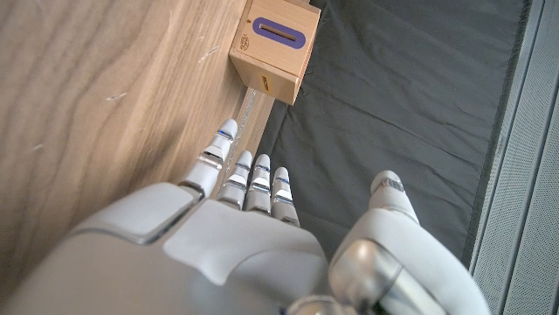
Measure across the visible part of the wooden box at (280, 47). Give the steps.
Physical size: about 9.2 cm
Opposite edges: (235, 32), (309, 57)
Size in pixels = sqrt((309 - 235)^2 + (57 - 32)^2) = 78 px
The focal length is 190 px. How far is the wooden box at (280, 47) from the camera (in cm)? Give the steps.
Depth = focal length * physical size / size in pixels = 190 * 9.2 / 78 = 22.4 cm
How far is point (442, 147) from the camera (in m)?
0.714
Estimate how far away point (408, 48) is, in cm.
74.0
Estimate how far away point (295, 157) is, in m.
0.663
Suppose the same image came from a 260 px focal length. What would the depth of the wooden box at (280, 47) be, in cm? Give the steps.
Depth = focal length * physical size / size in pixels = 260 * 9.2 / 78 = 30.7 cm
